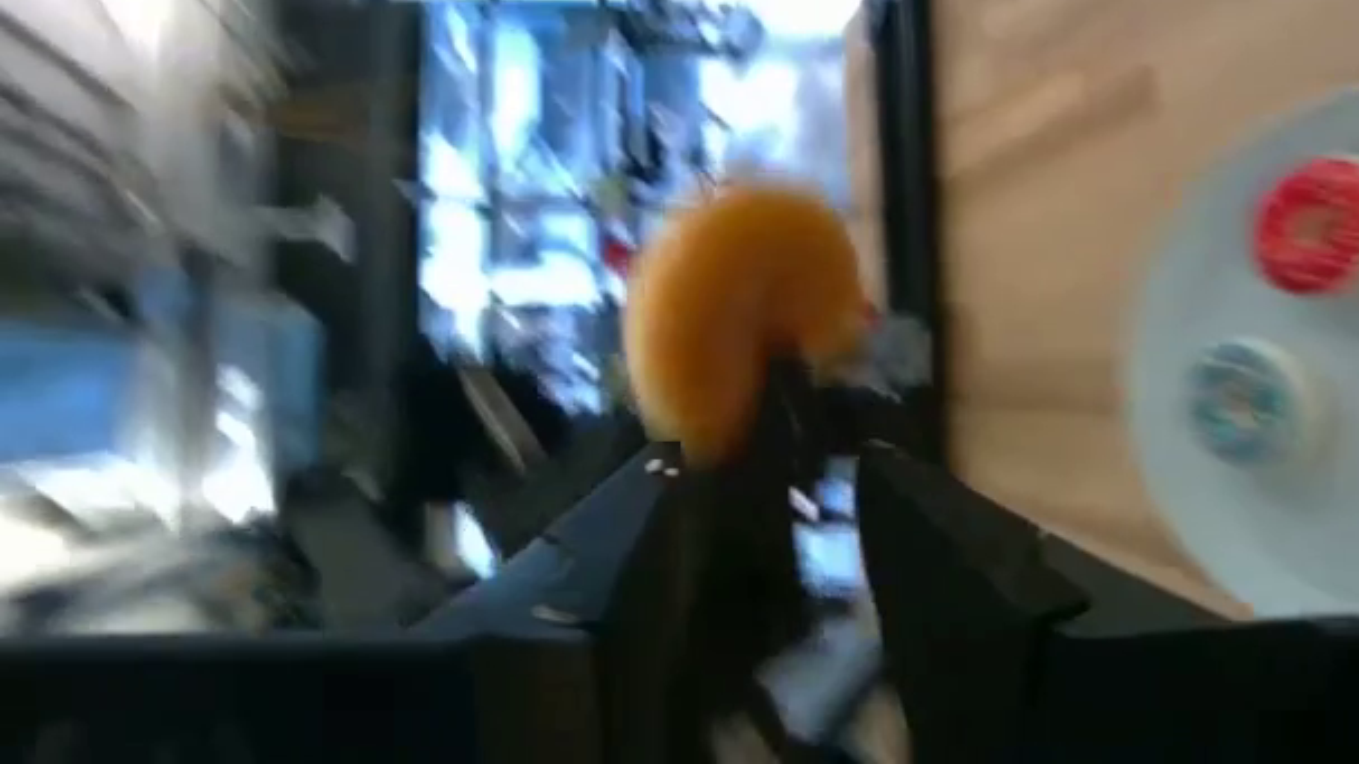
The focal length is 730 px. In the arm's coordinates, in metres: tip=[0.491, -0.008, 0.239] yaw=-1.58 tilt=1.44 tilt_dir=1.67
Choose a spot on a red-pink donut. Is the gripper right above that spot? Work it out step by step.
Red-pink donut: at (1322, 218)
Going straight down, the gripper lands: right of the image
Offset right in the image ≈ -0.128 m
Offset up in the image ≈ -0.003 m
Image right, in the arm's axes = (cos(yaw), sin(yaw)) = (cos(-1.58), sin(-1.58)) = (-0.009, -1.000)
Image up, in the arm's axes = (-sin(yaw), cos(yaw)) = (1.000, -0.009)
Move = offset right × image right + offset up × image up = -0.128 × (-0.009, -1.000) + (-0.003) × (1.000, -0.009) = (-0.002, 0.128) m
New position = tip + move = (0.491, -0.008) + (-0.002, 0.128) = (0.489, 0.120) m
Distance to move = √((-0.002)² + 0.128²) = 0.128 m
Lined up (within 0.02 m)? 0.128 ≥ 0.02, so no
